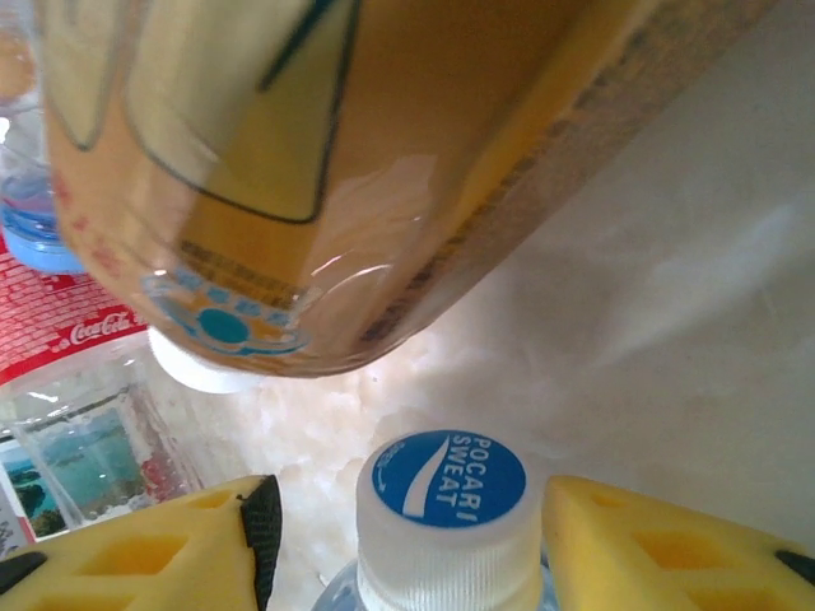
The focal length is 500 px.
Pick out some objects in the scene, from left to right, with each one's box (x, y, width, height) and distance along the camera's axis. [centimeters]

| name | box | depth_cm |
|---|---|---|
| clear plastic bottle | [0, 108, 84, 166] | 14.4 |
| clear plastic bottle | [313, 430, 243, 181] | 7.9 |

